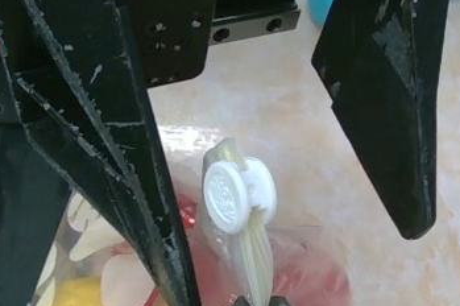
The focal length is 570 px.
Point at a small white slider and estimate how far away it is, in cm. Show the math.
Pixel: (239, 191)
Edges: (205, 204), (273, 182)
Apparent size = sqrt((273 - 205)^2 + (204 - 182)^2) = 71 px
True size ≈ 1.6 cm
Distance from the camera = focal length * true size / apparent size = 570 * 1.6 / 71 = 12.8 cm
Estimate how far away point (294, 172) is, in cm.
43.7
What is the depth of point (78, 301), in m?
0.231
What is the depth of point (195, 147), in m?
0.429
